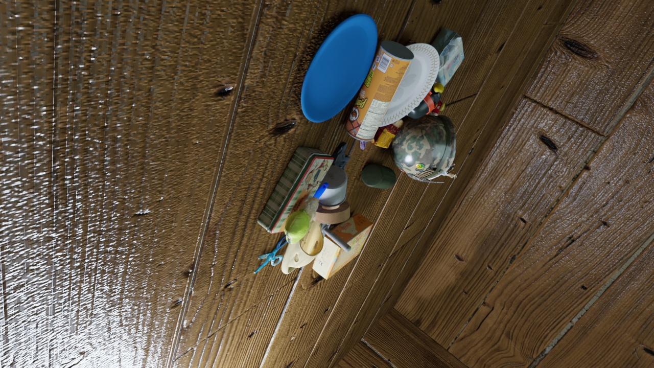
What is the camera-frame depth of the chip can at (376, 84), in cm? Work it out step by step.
Edge pixels: (400, 44), (353, 138)
Real size across the view: about 23.1 cm
Apparent size = sqrt((400 - 353)^2 + (138 - 44)^2) = 105 px
Focal length: about 470 px
Distance from the camera = focal length * real size / apparent size = 470 * 23.1 / 105 = 103.4 cm
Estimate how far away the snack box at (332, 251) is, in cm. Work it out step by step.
Edge pixels: (365, 218), (317, 274)
Real size across the view: about 23.5 cm
Apparent size = sqrt((365 - 317)^2 + (274 - 218)^2) = 74 px
Distance from the camera = focal length * real size / apparent size = 470 * 23.5 / 74 = 149.3 cm
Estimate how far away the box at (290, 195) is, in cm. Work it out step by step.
Edge pixels: (318, 150), (271, 233)
Real size across the view: about 21.5 cm
Apparent size = sqrt((318 - 271)^2 + (233 - 150)^2) = 95 px
Distance from the camera = focal length * real size / apparent size = 470 * 21.5 / 95 = 106.4 cm
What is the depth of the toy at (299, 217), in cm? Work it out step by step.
Edge pixels: (310, 197), (290, 244)
Real size across the view: about 11.3 cm
Apparent size = sqrt((310 - 290)^2 + (244 - 197)^2) = 51 px
Distance from the camera = focal length * real size / apparent size = 470 * 11.3 / 51 = 104.1 cm
